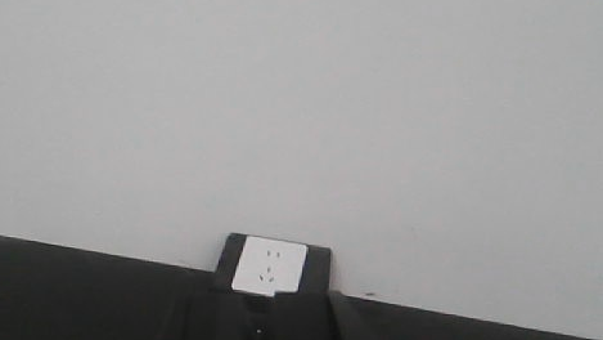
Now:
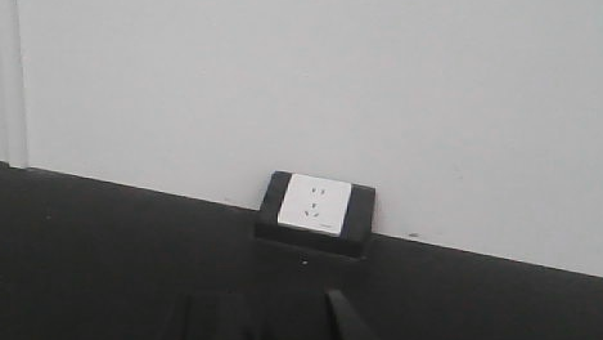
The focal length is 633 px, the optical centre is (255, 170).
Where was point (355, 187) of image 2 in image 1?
[310, 248]
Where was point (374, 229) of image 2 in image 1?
[331, 288]
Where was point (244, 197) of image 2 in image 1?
[199, 260]
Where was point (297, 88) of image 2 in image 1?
[249, 150]
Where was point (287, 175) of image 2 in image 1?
[242, 237]
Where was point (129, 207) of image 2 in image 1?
[80, 275]
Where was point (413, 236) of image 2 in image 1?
[370, 295]
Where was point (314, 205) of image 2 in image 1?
[269, 269]
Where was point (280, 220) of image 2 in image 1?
[235, 286]
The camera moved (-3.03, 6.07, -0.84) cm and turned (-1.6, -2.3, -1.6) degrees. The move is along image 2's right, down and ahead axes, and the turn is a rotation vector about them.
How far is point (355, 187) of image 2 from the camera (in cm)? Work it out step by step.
In image 1: (310, 248)
Lens distortion: small
Corrected for the turn = (310, 248) rotated by (1.6, 2.3, 1.6) degrees = (334, 232)
Parallax in y = 232 - 187 = 45 px
Pixels from centre = 232 - 170 = 62 px
Depth = (focal length · move down - pixels from centre · move ahead) / parallax = (633 · 6.07 - 62 · (-0.84)) / 45 = (3842.31 - (-52.08)) / 45 = 3894.39 / 45 = 86.5 cm
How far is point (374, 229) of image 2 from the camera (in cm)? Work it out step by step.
In image 1: (331, 288)
Lens distortion: small
Corrected for the turn = (331, 288) rotated by (1.6, 2.3, 1.6) degrees = (353, 273)
Parallax in y = 273 - 229 = 44 px
Pixels from centre = 273 - 170 = 103 px
Depth = (focal length · move down - pixels from centre · move ahead) / parallax = (633 · 6.07 - 103 · (-0.84)) / 44 = (3842.31 - (-86.52)) / 44 = 3928.83 / 44 = 89.3 cm
